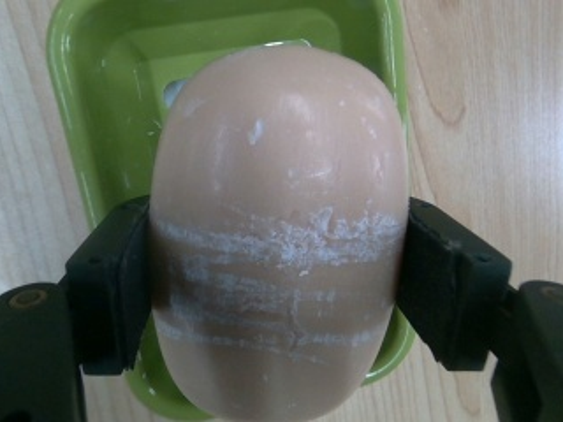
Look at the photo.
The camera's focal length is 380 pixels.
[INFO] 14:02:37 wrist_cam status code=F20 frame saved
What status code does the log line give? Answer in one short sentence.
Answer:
The status code in the log line is F20.
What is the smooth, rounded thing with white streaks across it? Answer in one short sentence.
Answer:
It looks like a tan bar of soap.
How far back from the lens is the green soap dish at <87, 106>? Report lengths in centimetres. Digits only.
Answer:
9.2
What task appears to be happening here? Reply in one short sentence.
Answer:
A gripper seems to be picking up or putting down a smooth rounded item over a container.
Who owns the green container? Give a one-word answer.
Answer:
Unknown
